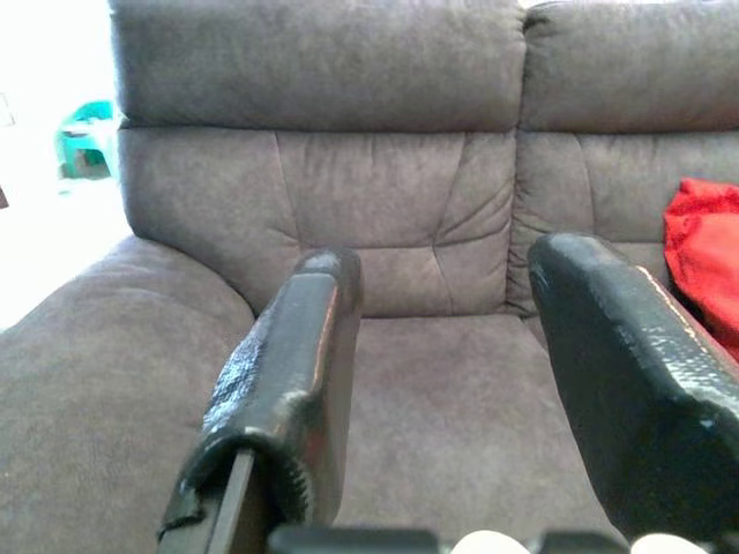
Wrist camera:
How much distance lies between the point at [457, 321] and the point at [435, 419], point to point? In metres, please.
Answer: 0.257 metres
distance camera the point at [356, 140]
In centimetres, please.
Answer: 76.6 centimetres
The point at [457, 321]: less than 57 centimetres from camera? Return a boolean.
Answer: False
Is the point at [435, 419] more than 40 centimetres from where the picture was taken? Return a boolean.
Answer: True
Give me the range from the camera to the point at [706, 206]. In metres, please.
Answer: 0.797 metres
